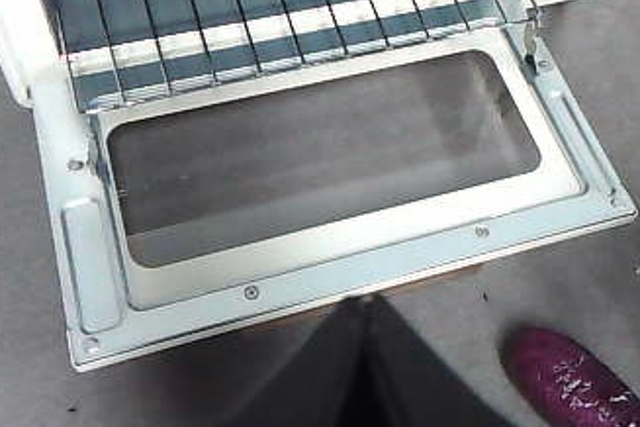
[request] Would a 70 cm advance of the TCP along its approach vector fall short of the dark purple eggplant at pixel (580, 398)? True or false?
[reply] false
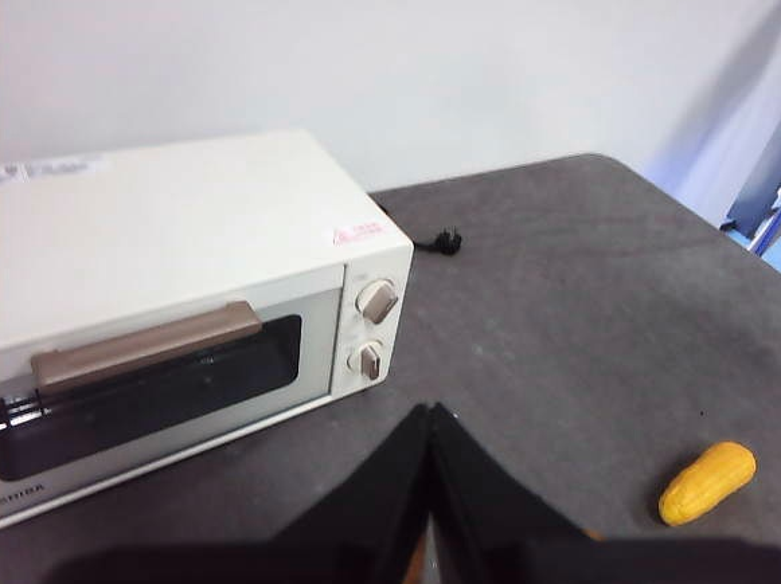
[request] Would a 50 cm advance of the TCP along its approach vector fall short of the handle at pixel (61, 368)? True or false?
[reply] false
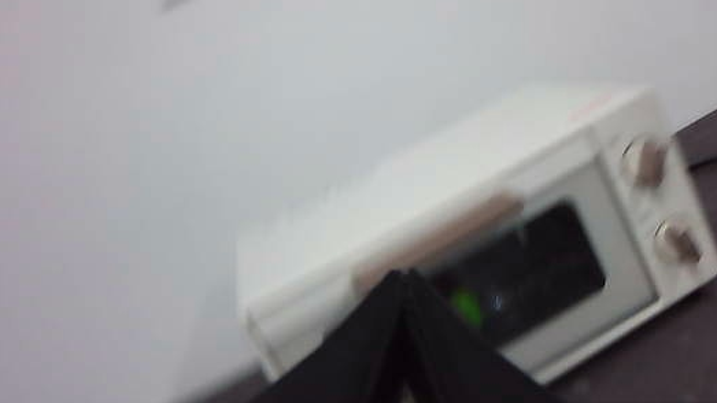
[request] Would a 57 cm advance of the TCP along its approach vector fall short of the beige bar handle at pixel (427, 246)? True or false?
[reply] false
